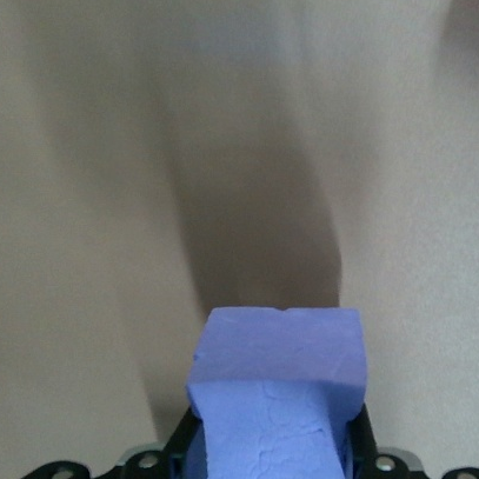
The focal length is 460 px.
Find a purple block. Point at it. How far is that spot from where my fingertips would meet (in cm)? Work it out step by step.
Where the fingertips would meet: pixel (278, 439), depth ≈ 16.4 cm
Purple block: pixel (278, 377), depth ≈ 13.5 cm
Ahead = object depth - fingertip depth = 13.5 - 16.4 = -2.9 cm
Right of the fingertips ≈ 0.2 cm
Down from the fingertips ≈ -3.0 cm
Distance = √(ahead² + right² + down²) = √((-2.9)² + 0.2² + (-3.0)²) = 4.2 cm
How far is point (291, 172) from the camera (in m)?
0.20
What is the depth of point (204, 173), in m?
0.20
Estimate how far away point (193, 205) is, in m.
0.21
